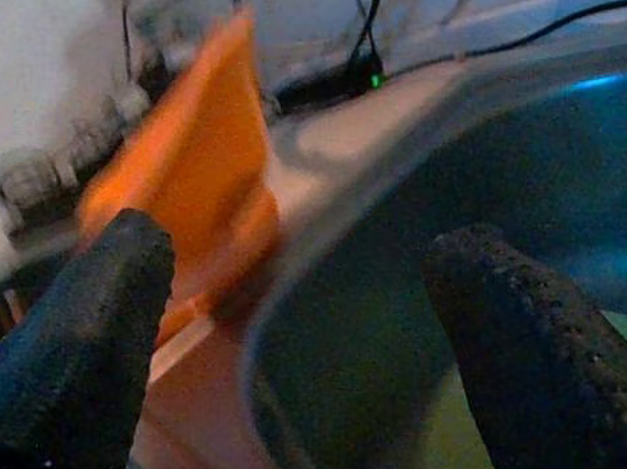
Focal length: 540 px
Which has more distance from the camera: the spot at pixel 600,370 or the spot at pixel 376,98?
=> spot at pixel 376,98
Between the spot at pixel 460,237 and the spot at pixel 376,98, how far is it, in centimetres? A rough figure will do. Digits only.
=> 50
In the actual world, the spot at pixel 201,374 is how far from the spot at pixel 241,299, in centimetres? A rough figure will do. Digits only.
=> 6
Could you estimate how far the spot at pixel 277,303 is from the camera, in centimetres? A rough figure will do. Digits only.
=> 33
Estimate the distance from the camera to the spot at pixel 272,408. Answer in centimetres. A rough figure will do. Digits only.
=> 29
